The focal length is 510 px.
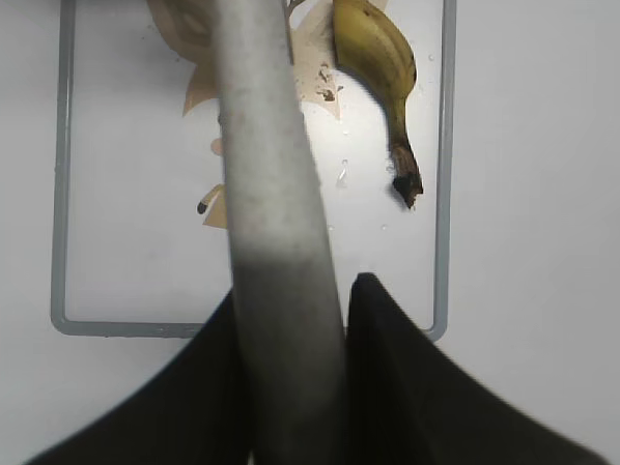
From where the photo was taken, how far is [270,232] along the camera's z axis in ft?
0.29

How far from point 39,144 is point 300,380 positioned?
0.28 meters

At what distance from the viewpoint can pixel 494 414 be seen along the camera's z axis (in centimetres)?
6.4

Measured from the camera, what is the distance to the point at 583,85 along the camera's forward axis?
0.30 m

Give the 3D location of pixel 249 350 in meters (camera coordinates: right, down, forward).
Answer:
(-0.011, 0.021, 0.091)

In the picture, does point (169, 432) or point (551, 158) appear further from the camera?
point (551, 158)

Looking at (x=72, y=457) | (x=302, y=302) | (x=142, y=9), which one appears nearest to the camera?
(x=72, y=457)

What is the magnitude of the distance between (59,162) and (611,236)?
0.33 m

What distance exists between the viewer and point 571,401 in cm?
31.6

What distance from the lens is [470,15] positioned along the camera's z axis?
0.30m

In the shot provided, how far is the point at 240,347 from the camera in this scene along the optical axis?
0.301 feet

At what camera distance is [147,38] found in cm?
29.7

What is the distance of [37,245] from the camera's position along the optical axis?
1.001 feet

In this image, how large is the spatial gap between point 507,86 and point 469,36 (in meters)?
0.04

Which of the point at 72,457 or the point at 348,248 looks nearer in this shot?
the point at 72,457

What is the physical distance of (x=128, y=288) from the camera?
30.4 centimetres

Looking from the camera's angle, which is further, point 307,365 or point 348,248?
point 348,248

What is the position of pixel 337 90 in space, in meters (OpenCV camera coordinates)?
(0.016, -0.085, 0.301)

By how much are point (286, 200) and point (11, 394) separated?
0.30 meters

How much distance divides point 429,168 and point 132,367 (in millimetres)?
215

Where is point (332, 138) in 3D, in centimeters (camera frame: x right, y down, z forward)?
(1.3, -5.7, 30.2)

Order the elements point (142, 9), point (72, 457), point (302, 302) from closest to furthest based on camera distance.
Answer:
1. point (72, 457)
2. point (302, 302)
3. point (142, 9)
